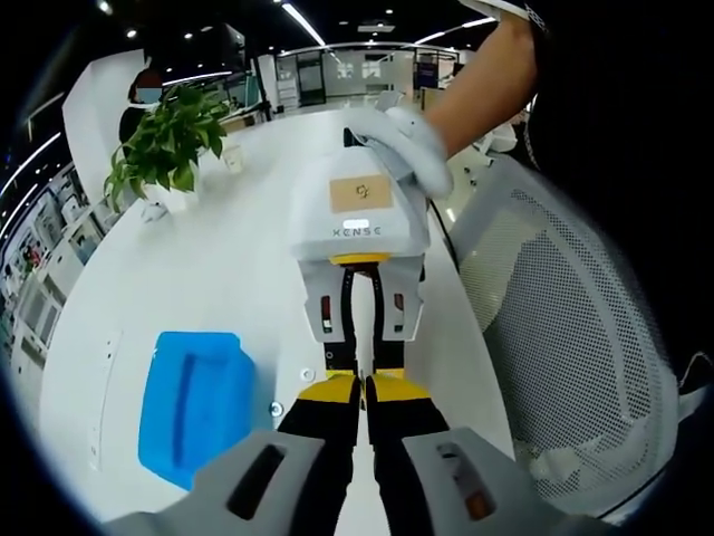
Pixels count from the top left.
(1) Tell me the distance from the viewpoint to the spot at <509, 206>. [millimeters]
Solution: 266 mm
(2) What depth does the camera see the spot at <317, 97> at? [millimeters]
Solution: 4487 mm
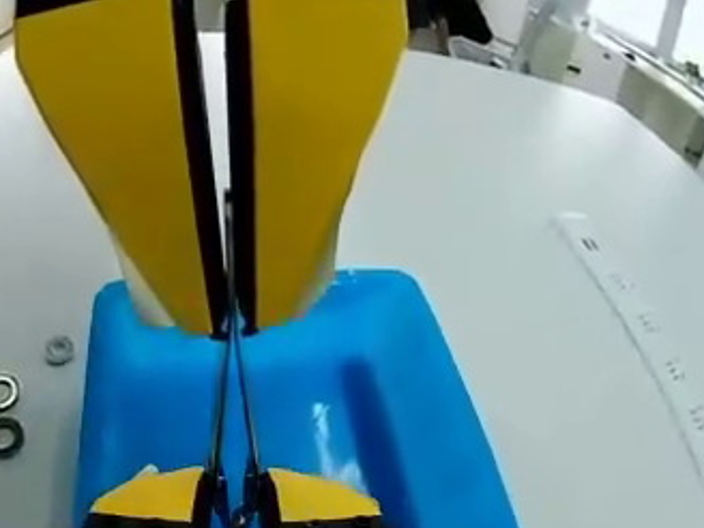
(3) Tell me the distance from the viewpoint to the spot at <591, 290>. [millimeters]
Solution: 301 mm
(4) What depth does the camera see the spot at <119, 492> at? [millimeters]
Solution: 78 mm
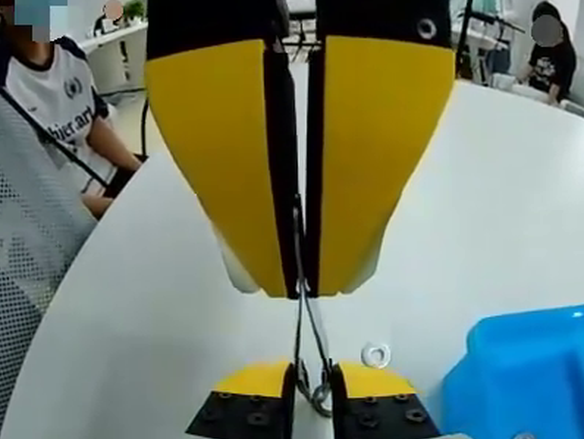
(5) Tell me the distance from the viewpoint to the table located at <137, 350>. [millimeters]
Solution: 153 mm
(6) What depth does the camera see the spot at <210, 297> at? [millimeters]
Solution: 181 mm
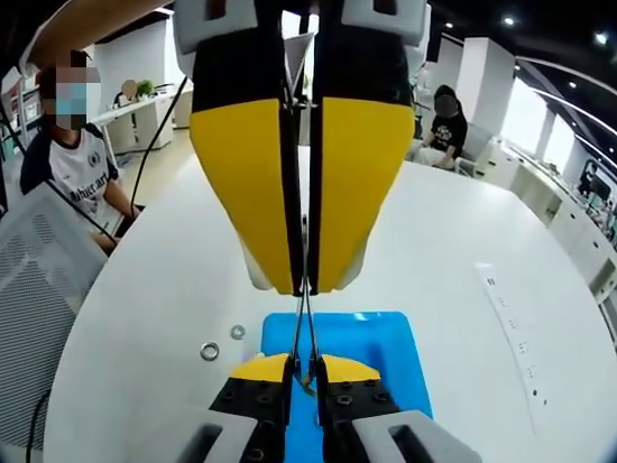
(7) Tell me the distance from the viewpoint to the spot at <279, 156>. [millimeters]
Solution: 48 mm
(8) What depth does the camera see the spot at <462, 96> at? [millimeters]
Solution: 2896 mm
